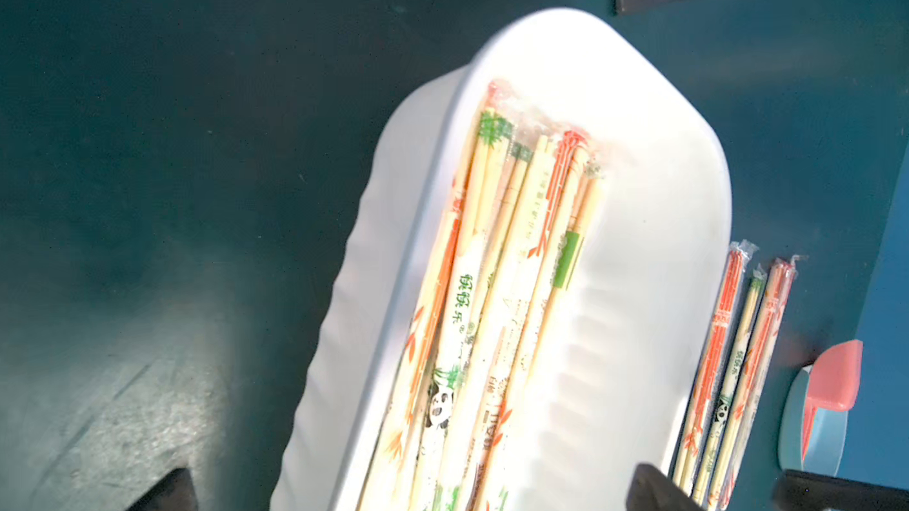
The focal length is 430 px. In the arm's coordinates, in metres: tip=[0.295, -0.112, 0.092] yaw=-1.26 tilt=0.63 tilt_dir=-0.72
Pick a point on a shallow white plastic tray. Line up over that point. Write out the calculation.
Shallow white plastic tray: at (608, 415)
Spot straight below the gripper: (381, 418)
Error right in the image: about 0.131 m
Error up in the image: about -0.058 m
Image right, in the arm's axes = (cos(yaw), sin(yaw)) = (cos(-1.26), sin(-1.26)) = (0.306, -0.952)
Image up, in the arm's axes = (-sin(yaw), cos(yaw)) = (0.952, 0.306)
Move = error right * image right + error up * image up = 0.131 * (0.306, -0.952) + (-0.058) * (0.952, 0.306) = (-0.015, -0.142) m
New position = tip + move = (0.295, -0.112) + (-0.015, -0.142) = (0.280, -0.254) m
Length of the move = sqrt((-0.015)^2 + (-0.142)^2) = 0.143 m
Lined up already (within 0.02 m)? 0.143 >= 0.02, so no
